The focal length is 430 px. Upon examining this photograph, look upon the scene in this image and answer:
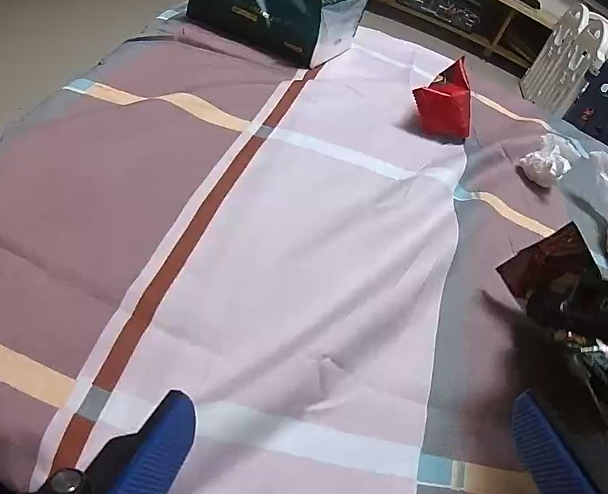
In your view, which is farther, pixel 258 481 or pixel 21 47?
pixel 21 47

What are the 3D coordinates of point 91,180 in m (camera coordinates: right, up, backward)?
(-0.125, 0.040, -0.225)

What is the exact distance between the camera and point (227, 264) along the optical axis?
0.695 feet

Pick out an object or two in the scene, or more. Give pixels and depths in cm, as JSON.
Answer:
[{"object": "tablecloth", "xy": [259, 250], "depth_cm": 22.2}]

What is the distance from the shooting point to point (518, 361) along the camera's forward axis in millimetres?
214

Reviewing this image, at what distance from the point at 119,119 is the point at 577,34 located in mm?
1889

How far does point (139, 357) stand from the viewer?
170mm

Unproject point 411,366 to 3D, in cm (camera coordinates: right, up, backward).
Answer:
(5.2, -5.8, -19.8)

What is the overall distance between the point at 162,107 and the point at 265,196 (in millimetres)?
109

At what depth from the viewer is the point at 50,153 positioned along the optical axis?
9.05 inches

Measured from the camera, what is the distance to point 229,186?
0.248 m

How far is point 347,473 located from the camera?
15.6cm

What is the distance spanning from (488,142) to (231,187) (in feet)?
0.843

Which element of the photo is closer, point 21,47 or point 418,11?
point 21,47

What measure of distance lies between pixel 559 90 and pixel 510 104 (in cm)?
130.4

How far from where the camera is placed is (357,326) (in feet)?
0.669

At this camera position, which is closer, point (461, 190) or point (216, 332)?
point (216, 332)

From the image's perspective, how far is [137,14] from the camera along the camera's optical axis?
1542 mm
